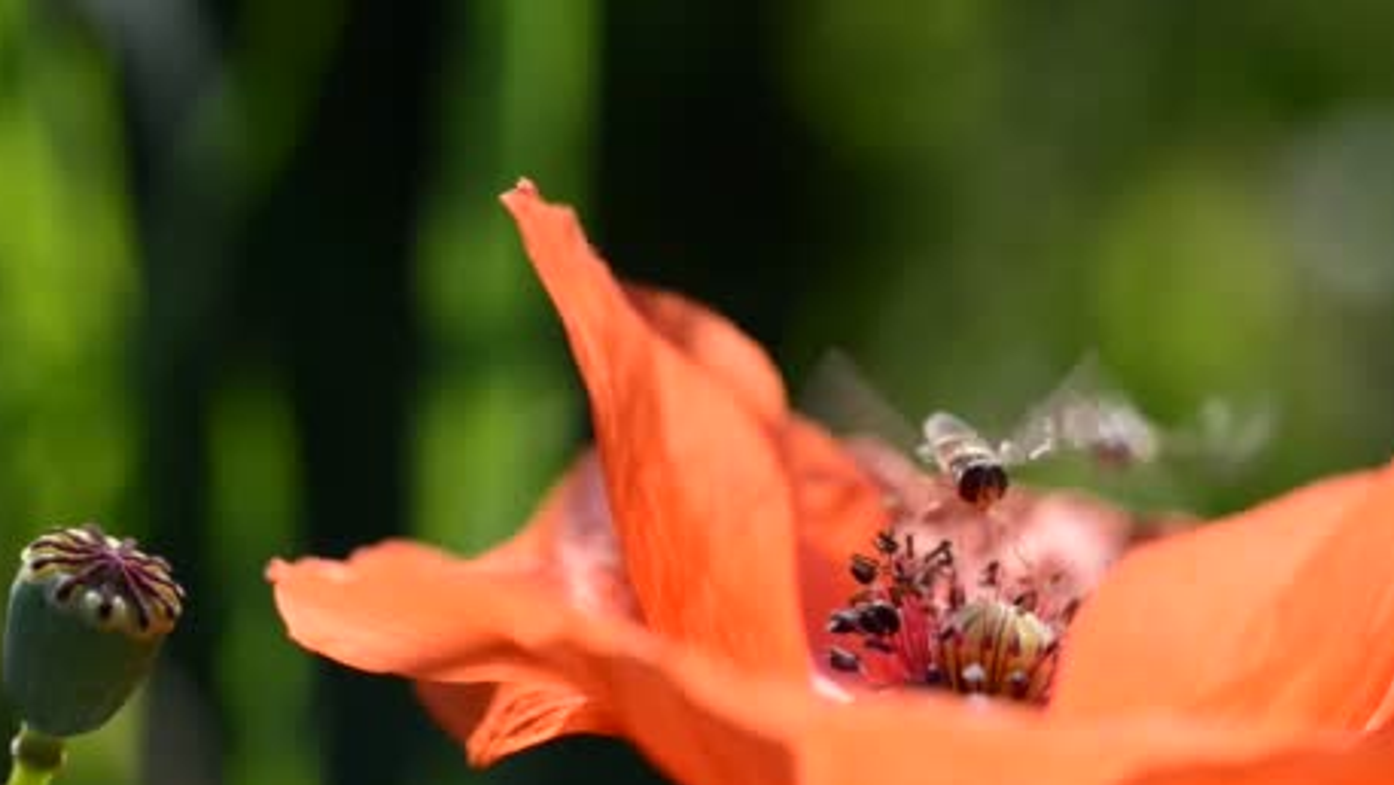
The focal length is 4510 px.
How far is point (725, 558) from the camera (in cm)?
26.5
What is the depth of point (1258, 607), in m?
0.254
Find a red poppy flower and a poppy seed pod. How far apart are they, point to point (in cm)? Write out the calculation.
Red poppy flower: pixel (1112, 704), depth ≈ 25.6 cm
Poppy seed pod: pixel (83, 628), depth ≈ 22.2 cm
Offset in the image plane ≈ 5.3 cm
Depth offset = 25.6 − 22.2 = 3.4 cm
Total distance = √(offset in the image plane² + depth offset²) = √(5.3² + 3.4²) = 6.3 cm
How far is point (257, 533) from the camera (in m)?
0.360
